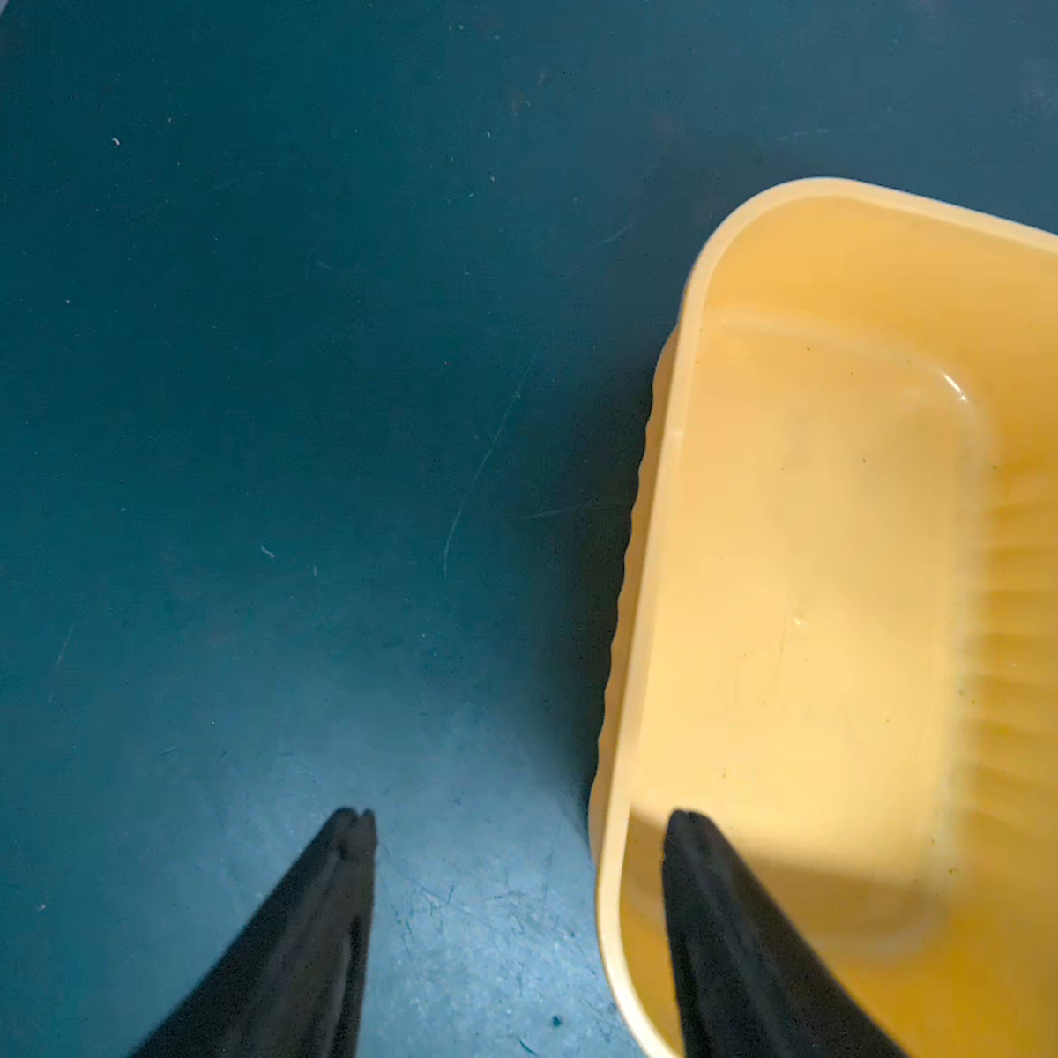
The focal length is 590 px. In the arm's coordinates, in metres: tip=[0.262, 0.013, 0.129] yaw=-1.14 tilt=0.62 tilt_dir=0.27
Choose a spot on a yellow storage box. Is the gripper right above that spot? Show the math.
Yellow storage box: at (897, 648)
Where the gripper would land: (486, 715)
Offset right in the picture ≈ 0.157 m
Offset up in the picture ≈ 0.021 m
Picture right, in the arm's axes = (cos(yaw), sin(yaw)) = (cos(-1.14), sin(-1.14)) = (0.418, -0.909)
Picture up, in the arm's axes = (-sin(yaw), cos(yaw)) = (0.909, 0.418)
Move = offset right · picture right + offset up · picture up = 0.157 · (0.418, -0.909) + 0.021 · (0.909, 0.418) = (0.085, -0.134) m
Target = tip + move = (0.262, 0.013) + (0.085, -0.134) = (0.347, -0.121) m
Distance to move = √(0.085² + (-0.134)²) = 0.159 m
Lined up (within 0.02 m)? 0.159 ≥ 0.02, so no
